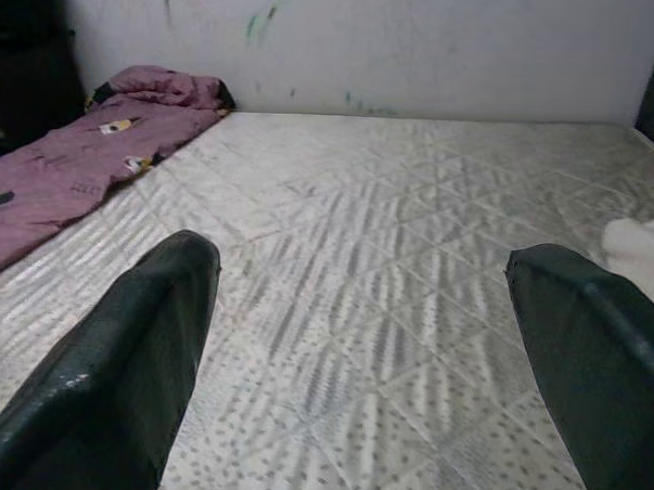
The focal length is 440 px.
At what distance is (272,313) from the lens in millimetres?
645

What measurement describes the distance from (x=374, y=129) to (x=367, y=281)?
724 mm

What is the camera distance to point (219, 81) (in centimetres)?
139.4

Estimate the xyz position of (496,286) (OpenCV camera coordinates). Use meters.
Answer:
(0.261, 0.065, 0.685)

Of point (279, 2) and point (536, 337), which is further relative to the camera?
point (279, 2)

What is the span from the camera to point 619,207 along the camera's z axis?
0.883m

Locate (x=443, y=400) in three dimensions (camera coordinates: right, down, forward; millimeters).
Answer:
(134, 180, 516)

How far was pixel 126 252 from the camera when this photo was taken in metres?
0.797

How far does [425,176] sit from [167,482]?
2.632ft

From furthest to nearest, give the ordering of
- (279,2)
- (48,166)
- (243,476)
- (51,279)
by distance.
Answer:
1. (279,2)
2. (48,166)
3. (51,279)
4. (243,476)

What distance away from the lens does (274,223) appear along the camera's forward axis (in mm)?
856

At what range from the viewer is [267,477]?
44.6 centimetres

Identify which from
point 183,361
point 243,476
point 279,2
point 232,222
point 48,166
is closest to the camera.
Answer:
point 183,361

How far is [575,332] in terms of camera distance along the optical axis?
7.7 cm

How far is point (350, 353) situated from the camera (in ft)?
1.899

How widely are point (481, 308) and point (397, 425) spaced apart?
9.40 inches

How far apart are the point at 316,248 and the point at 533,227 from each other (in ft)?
1.346

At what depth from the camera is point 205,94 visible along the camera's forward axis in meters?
1.374

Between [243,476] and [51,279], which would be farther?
[51,279]

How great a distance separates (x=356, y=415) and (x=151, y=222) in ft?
1.927

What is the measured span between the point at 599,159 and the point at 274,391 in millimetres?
982

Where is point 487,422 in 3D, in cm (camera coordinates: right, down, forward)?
(17.7, 19.6, 49.2)
